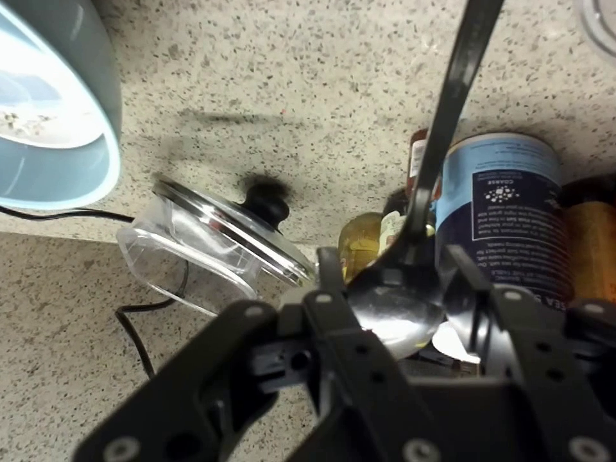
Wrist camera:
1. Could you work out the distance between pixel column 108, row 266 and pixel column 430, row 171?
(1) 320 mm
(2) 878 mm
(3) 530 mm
3
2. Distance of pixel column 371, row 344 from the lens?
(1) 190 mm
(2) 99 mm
2
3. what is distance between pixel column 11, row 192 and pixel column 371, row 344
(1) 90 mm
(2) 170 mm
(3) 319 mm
3
